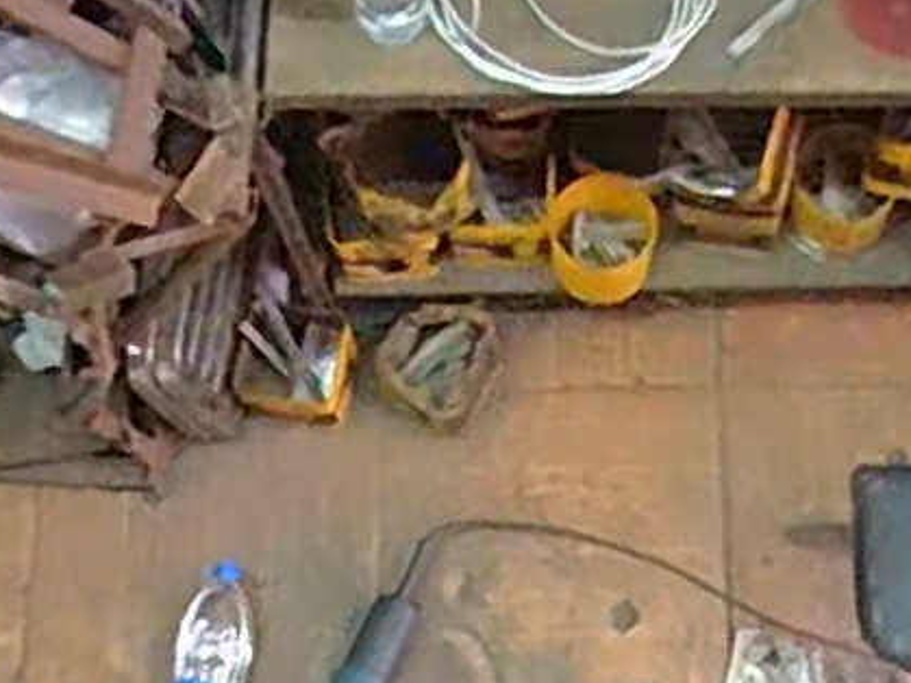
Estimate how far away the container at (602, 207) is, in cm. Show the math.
Edge pixels: (602, 172), (602, 308)
Physical span ~ 15.1 cm
Span in pixels = 308 - 172 = 136 px
Focal length ~ 1330 px
Depth = focal length * physical span / span in pixels = 1330 * 15.1 / 136 = 147.7 cm
